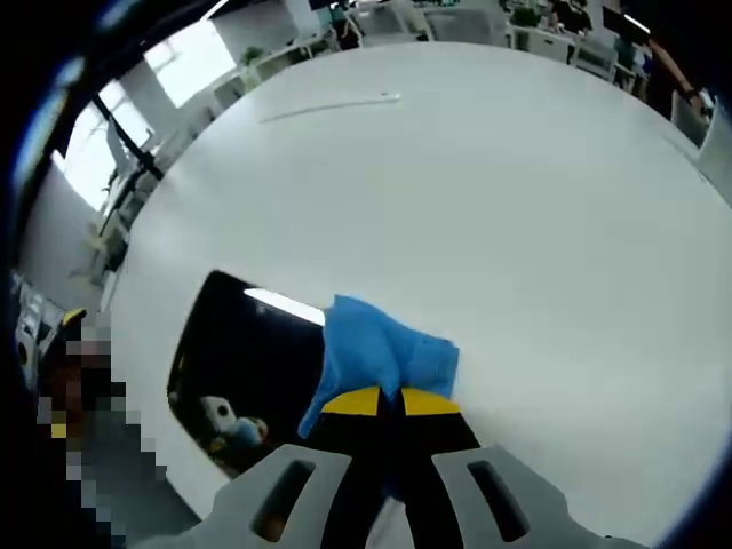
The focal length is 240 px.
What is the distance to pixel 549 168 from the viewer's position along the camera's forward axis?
0.178 metres

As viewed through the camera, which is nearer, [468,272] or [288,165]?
[468,272]

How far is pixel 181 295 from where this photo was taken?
0.212 metres

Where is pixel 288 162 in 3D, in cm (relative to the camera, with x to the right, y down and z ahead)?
(-11.3, -14.7, 26.2)

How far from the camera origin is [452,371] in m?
0.112

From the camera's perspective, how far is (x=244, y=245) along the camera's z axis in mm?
214

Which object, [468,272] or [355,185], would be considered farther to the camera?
[355,185]

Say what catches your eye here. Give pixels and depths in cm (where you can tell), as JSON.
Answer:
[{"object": "mirror", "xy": [246, 349]}, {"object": "blue cleaning cloth", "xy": [384, 349], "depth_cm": 11.4}]

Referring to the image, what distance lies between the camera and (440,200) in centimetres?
18.5

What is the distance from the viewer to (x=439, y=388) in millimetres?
106

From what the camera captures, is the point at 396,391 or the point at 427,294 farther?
the point at 427,294

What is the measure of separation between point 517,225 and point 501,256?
0.033m

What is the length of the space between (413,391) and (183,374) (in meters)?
0.217

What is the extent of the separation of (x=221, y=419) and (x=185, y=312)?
5.05 inches

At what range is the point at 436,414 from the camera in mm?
83

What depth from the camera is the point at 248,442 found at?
0.418 feet

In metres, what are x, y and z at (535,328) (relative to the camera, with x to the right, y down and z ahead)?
(0.099, 0.031, 0.128)
